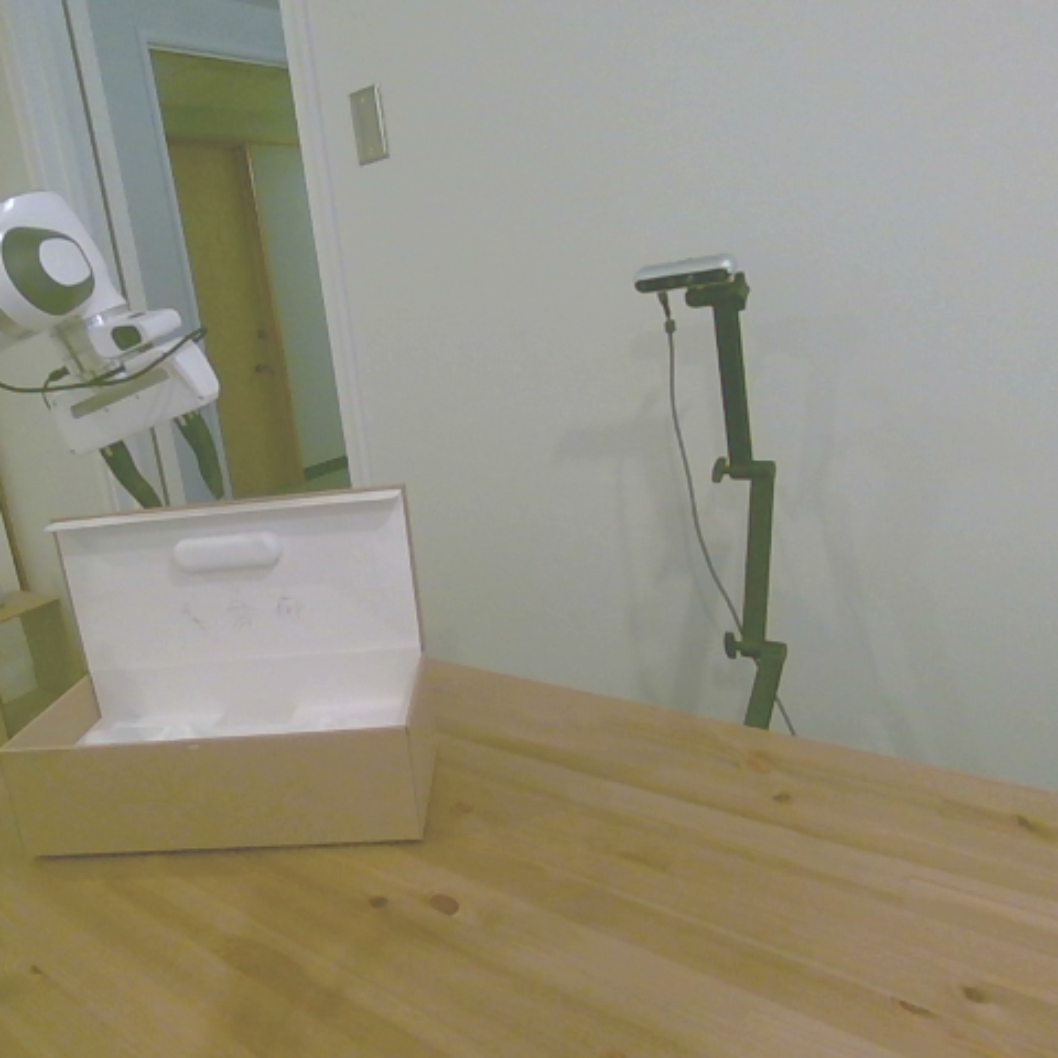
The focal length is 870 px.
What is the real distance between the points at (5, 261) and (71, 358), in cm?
13.7
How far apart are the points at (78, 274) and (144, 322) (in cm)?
7.4
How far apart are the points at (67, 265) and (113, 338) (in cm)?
8.4
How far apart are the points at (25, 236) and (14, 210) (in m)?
0.069
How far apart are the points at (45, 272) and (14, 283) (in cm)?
2.9
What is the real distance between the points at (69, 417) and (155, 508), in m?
0.133
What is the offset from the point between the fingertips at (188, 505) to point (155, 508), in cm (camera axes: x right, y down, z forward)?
-4.0, 0.2, 1.1
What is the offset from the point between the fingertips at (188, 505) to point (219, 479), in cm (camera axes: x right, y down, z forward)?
3.9, -2.8, -2.2
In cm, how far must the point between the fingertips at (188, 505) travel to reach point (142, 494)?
5.3
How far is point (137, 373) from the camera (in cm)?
89.5
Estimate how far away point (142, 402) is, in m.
0.905
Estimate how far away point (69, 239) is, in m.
0.815
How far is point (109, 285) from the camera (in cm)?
88.2
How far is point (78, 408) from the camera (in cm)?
94.0
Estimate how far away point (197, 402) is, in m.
0.883
